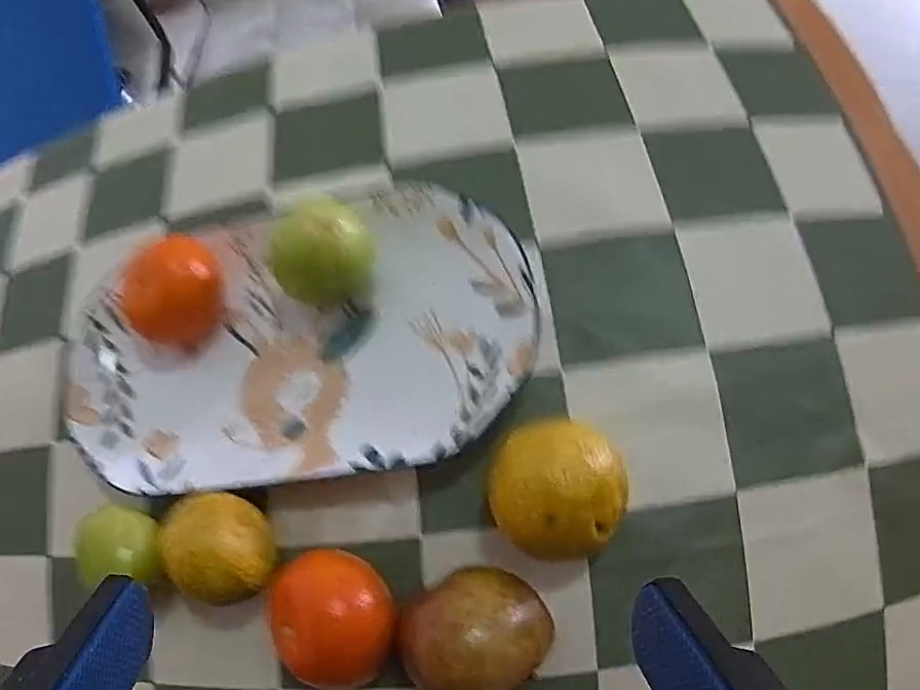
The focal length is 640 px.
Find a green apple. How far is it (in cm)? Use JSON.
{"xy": [322, 254], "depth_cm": 29.5}
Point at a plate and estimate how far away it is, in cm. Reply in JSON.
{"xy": [396, 379], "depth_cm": 32.2}
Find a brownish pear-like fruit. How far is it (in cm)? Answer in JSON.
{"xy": [483, 629], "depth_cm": 23.6}
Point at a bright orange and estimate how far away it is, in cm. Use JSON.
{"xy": [329, 601], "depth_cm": 25.4}
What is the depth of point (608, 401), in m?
0.302
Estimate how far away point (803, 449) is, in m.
0.270
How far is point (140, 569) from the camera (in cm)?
29.1
